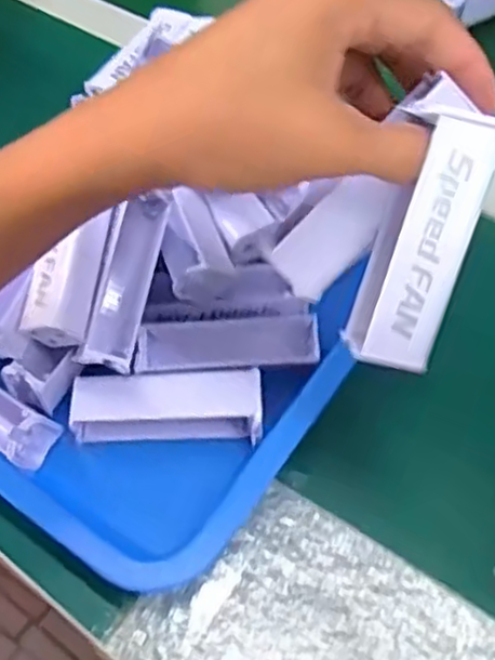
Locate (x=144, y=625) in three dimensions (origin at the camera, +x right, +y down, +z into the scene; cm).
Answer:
(-4.9, 14.1, 36.3)

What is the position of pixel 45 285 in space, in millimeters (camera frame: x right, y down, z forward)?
(-107, -24, 394)

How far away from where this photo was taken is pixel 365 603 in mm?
368

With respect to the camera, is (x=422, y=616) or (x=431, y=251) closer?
(x=431, y=251)

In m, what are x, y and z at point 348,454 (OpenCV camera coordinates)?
(0.057, 0.070, 0.434)

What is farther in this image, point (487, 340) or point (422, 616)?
point (487, 340)

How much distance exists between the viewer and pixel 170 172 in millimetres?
259

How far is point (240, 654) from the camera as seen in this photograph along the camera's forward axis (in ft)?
1.167

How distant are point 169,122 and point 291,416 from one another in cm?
18.7

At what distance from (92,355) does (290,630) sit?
164mm

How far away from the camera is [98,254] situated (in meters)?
0.400

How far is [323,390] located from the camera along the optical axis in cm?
39.8

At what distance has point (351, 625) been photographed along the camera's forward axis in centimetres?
36.2

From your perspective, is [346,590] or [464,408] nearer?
[346,590]

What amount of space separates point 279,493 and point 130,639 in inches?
4.01

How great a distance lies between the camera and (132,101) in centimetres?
25.4

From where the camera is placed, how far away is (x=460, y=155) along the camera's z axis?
0.284 meters

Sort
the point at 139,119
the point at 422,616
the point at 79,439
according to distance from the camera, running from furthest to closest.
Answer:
the point at 79,439 > the point at 422,616 > the point at 139,119

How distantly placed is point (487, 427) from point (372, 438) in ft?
0.206

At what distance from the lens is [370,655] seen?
356 mm

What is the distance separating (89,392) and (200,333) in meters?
0.071

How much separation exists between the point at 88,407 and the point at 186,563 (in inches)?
3.79

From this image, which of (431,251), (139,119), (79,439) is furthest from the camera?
(79,439)
